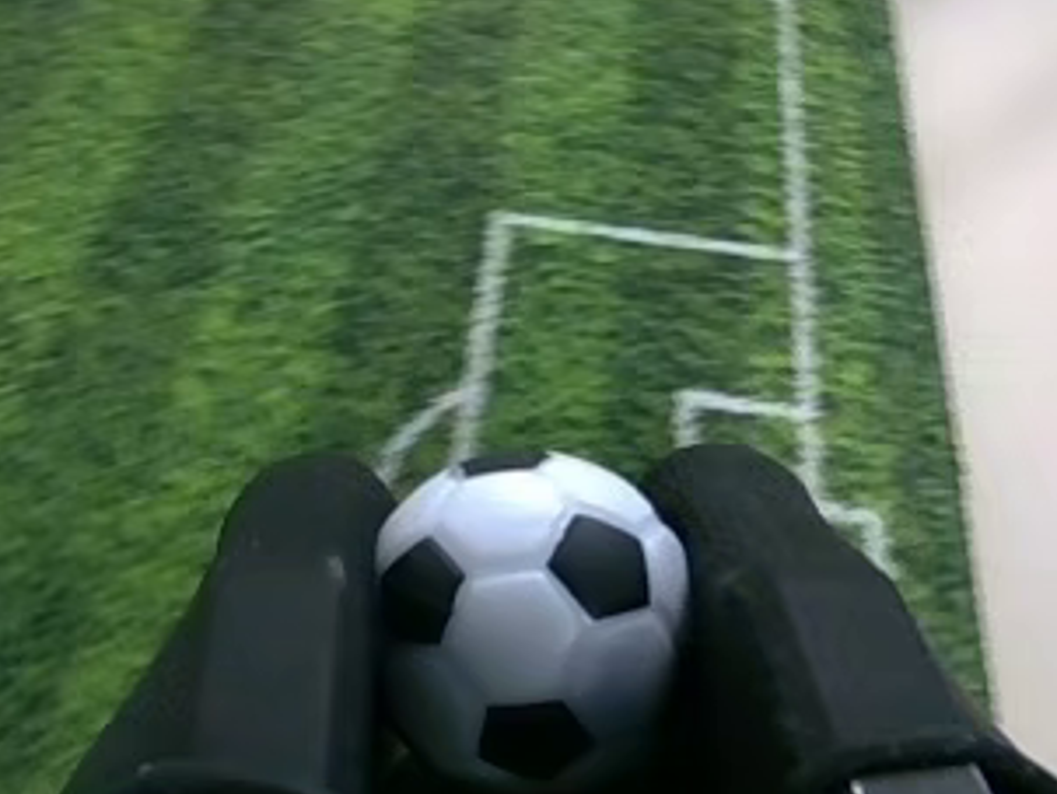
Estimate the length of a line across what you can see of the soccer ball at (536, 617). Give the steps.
Physical size ~ 2.0 cm
Opposite edges: (526, 464), (548, 792)
Size in the image = sqrt((548 - 526)**2 + (792 - 464)**2) = 329 px
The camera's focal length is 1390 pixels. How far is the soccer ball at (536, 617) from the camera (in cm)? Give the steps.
Depth = focal length * physical size / size in the image = 1390 * 2.0 / 329 = 8.4 cm
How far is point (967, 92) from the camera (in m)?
0.161
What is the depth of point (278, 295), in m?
0.136
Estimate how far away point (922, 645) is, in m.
0.069
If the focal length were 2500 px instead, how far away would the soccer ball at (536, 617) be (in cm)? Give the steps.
Depth = focal length * physical size / size in the image = 2500 * 2.0 / 329 = 15.2 cm
